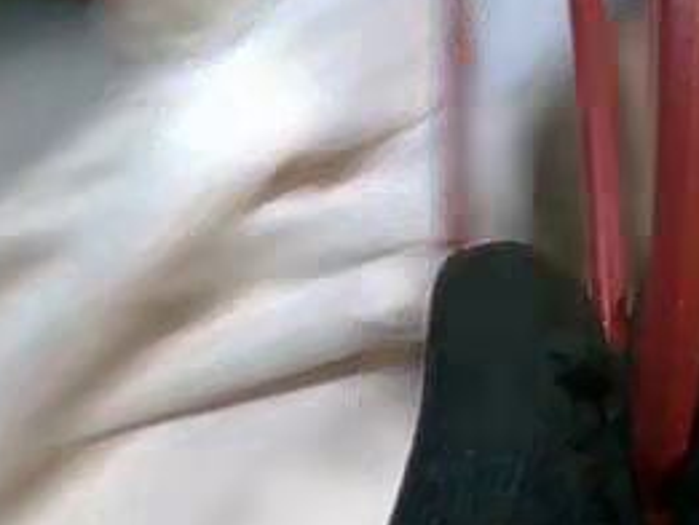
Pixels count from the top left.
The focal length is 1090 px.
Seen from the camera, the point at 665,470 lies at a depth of 2.7 inches.
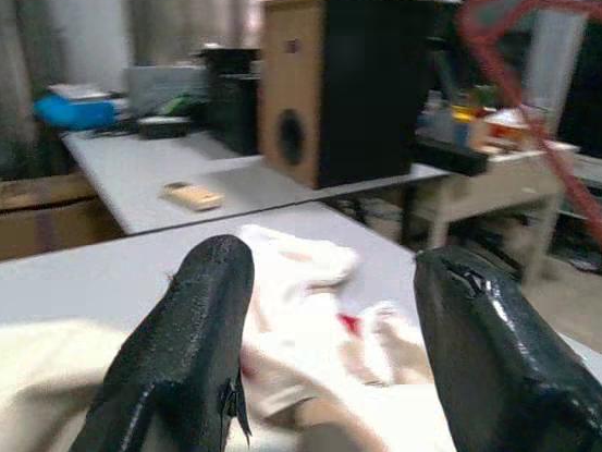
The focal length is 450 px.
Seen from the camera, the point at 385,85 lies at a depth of 33.9 inches.
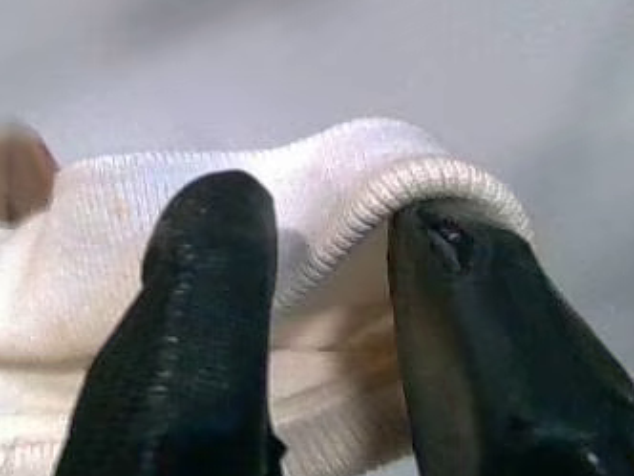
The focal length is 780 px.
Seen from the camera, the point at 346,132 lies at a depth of 4.5 inches.
